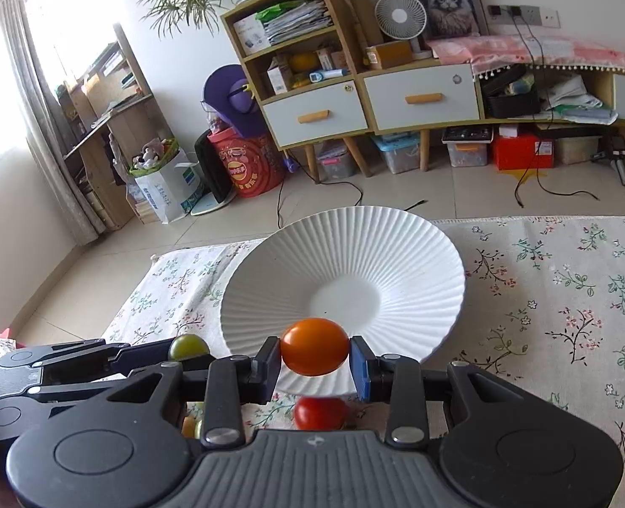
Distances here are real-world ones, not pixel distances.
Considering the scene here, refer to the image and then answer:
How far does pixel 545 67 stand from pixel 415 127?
20.82 inches

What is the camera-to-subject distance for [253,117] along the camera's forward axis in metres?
1.192

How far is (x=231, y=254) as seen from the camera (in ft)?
1.405

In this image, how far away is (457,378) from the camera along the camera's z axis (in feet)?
0.252

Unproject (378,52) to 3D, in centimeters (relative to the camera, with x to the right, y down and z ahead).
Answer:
(20.3, -63.5, 82.4)

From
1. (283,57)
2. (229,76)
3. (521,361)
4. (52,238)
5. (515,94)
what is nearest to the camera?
(521,361)

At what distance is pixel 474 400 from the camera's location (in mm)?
63

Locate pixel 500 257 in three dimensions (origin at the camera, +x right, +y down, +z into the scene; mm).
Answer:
(180, 1, 263)

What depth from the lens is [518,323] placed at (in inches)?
8.09

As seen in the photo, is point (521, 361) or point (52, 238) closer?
point (521, 361)

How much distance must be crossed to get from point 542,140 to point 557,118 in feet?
0.360

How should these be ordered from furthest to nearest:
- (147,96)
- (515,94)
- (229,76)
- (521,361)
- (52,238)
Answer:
(52,238)
(147,96)
(229,76)
(515,94)
(521,361)

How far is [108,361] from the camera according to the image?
6.11 inches

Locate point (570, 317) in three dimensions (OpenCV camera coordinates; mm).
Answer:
(207, 47, 185)

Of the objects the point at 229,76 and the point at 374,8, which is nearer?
the point at 374,8

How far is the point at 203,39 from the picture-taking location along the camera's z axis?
1.124 meters

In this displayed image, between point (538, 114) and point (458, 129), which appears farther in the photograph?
point (458, 129)

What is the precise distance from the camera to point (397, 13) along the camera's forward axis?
79.9 centimetres

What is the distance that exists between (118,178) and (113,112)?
0.417 meters

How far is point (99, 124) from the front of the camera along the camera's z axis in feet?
4.320

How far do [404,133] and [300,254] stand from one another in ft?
3.086

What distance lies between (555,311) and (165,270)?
521 mm

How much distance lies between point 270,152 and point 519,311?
4.252ft
